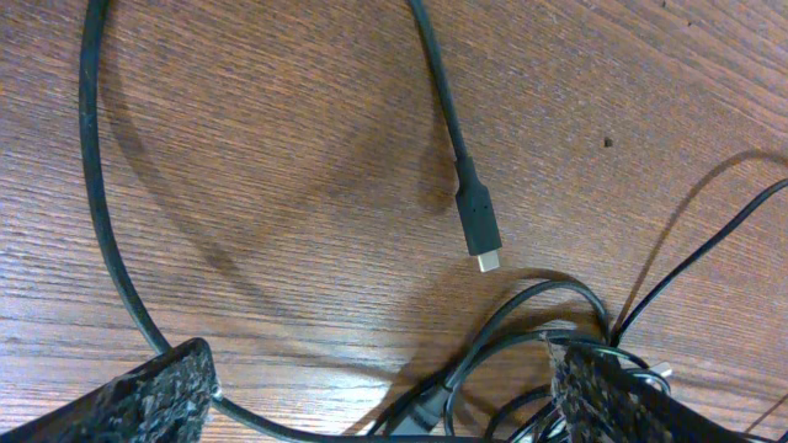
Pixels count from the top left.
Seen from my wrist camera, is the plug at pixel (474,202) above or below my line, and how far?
That's 1.3 centimeters up, gripper frame.
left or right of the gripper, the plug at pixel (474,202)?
right
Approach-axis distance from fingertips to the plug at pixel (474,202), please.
6.8 centimeters or so.
